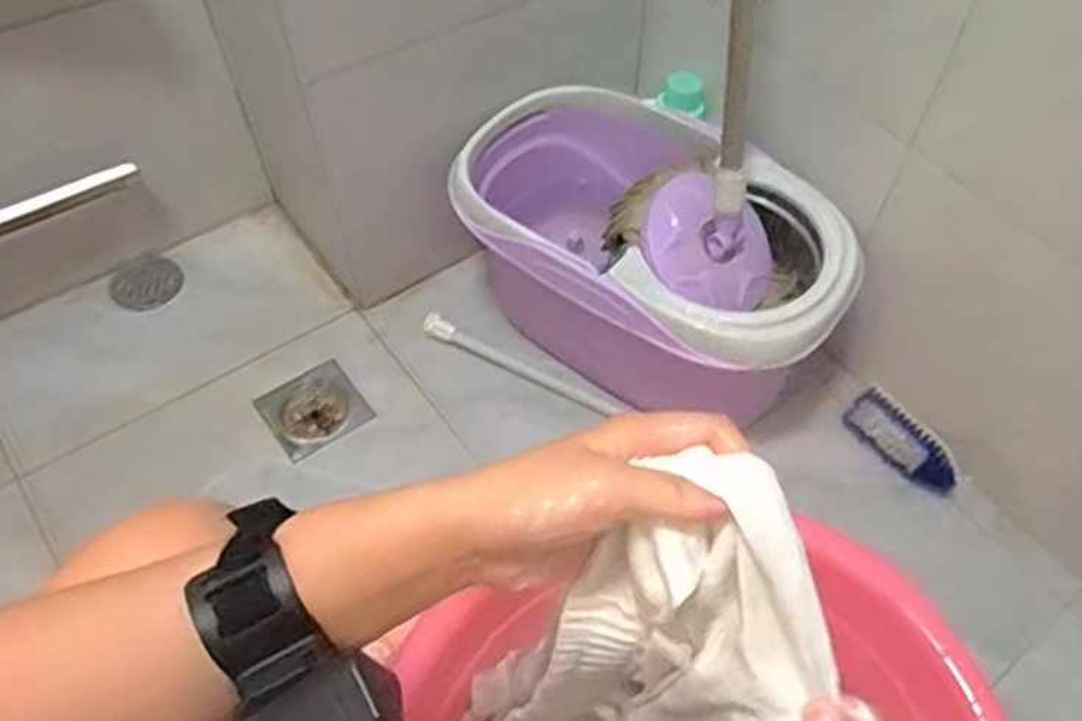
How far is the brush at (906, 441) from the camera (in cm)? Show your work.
Edges: (853, 400), (956, 486)
Actual size parallel to the image plane ≈ 14.8 cm
Size in the image = √((956 - 853)² + (486 - 400)²) = 134 px
Focal length ≈ 840 px
Depth = focal length × actual size / size in the image = 840 × 14.8 / 134 = 92.8 cm
